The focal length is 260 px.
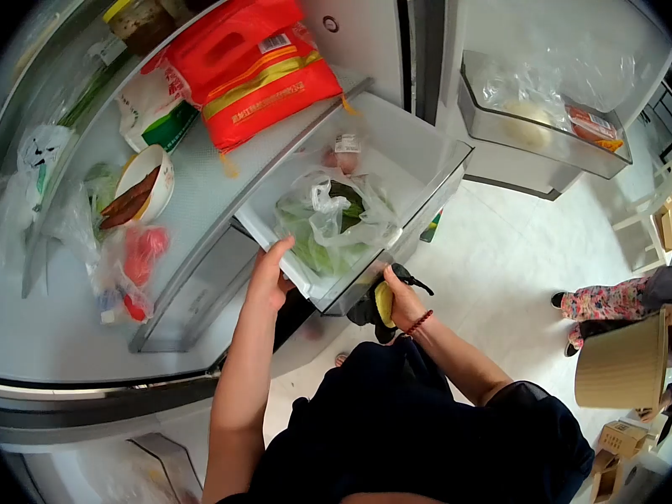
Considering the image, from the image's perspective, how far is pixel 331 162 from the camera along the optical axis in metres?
0.55

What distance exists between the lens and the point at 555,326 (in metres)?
1.13

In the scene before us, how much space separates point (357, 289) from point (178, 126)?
1.732 ft

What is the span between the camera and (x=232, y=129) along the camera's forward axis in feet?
1.24

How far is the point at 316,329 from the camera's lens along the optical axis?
1397 mm

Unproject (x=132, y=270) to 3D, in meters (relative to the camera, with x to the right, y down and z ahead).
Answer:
(-0.350, 0.031, 0.343)

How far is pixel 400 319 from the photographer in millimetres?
460

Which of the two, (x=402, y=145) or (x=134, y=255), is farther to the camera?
(x=402, y=145)

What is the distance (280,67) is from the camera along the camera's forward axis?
0.33 meters

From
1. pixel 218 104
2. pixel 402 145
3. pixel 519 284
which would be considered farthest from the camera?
pixel 519 284

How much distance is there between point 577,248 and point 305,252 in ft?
6.19

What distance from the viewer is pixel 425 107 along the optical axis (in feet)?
1.31

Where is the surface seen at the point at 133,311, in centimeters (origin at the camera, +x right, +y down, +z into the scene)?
(-36.4, 10.5, 35.0)

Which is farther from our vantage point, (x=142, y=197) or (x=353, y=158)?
(x=353, y=158)

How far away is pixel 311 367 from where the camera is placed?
136.3 centimetres

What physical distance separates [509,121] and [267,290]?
1.336 feet

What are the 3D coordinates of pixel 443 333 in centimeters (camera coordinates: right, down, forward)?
(18.5, 14.2, 40.6)

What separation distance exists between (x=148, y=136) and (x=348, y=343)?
1.41m

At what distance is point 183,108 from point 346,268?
501 millimetres

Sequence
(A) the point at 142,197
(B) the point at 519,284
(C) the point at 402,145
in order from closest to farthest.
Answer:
(A) the point at 142,197 < (C) the point at 402,145 < (B) the point at 519,284

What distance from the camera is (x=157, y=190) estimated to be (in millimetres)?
386

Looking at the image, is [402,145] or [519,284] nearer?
[402,145]

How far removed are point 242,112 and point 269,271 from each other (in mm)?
259
